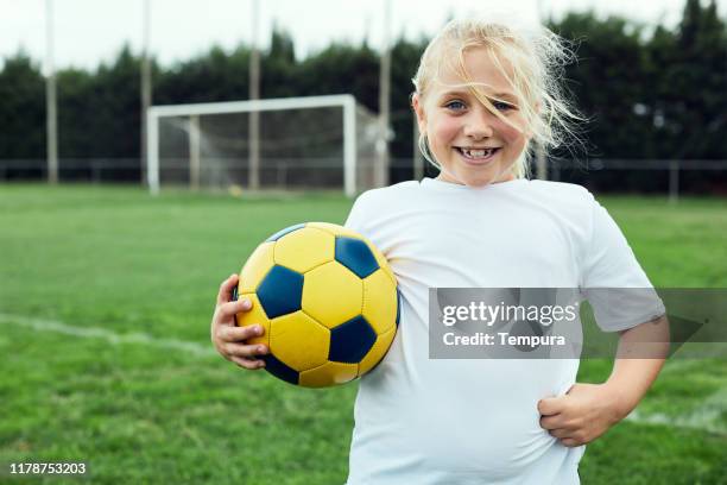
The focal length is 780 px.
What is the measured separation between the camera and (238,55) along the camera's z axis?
1188 inches

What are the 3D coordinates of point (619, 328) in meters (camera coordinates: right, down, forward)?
(0.53, 0.18, 1.61)

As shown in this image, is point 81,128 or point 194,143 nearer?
point 194,143

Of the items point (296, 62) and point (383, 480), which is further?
point (296, 62)

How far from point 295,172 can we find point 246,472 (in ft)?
70.3

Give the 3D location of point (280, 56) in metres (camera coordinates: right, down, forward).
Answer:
(-3.12, -7.02, 29.52)

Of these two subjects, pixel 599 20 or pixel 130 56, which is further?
pixel 130 56

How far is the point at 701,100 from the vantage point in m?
22.3

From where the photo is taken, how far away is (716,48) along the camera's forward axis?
2256 centimetres

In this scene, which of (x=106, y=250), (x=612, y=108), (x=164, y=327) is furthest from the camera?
(x=612, y=108)

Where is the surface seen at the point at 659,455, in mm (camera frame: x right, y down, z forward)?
(1094, 787, 2885)

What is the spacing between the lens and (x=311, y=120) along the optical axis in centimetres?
2345

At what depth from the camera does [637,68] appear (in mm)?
23422

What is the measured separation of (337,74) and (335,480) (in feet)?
86.3

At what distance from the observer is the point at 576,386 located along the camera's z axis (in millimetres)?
1562

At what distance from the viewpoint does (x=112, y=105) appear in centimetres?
3142

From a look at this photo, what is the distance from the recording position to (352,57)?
91.0 ft

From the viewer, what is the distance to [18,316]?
540 centimetres

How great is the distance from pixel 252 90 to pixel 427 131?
84.9ft

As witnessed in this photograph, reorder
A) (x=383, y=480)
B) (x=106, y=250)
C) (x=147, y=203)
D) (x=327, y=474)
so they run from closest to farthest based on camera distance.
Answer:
(x=383, y=480), (x=327, y=474), (x=106, y=250), (x=147, y=203)

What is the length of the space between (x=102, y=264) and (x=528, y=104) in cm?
706

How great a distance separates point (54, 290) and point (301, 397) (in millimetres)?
3597

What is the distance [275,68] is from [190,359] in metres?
25.7
